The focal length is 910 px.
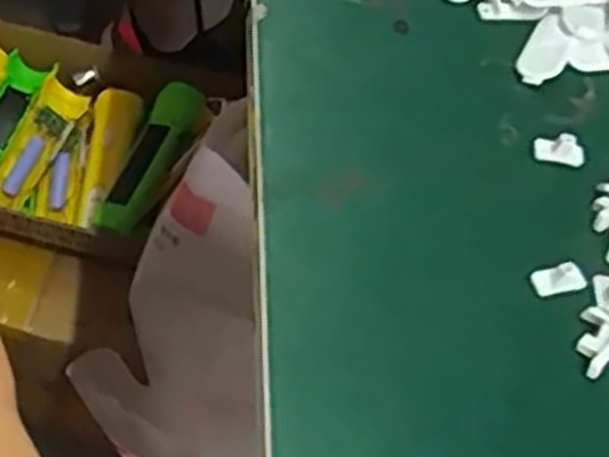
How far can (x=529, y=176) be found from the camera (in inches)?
16.63

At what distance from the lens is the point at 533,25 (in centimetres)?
47.2

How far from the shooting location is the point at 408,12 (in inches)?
18.25

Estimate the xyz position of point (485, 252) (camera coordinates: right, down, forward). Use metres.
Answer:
(0.068, 0.010, 0.391)

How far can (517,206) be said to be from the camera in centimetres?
40.9

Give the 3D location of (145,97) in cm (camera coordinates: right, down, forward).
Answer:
(-17.0, -13.8, 93.6)

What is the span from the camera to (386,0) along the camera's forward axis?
460 mm

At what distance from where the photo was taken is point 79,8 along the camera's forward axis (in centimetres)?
140.3

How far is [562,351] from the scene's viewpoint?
375 mm

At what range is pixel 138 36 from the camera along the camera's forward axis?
1.38 m

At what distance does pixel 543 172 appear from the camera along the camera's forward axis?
42.4 centimetres
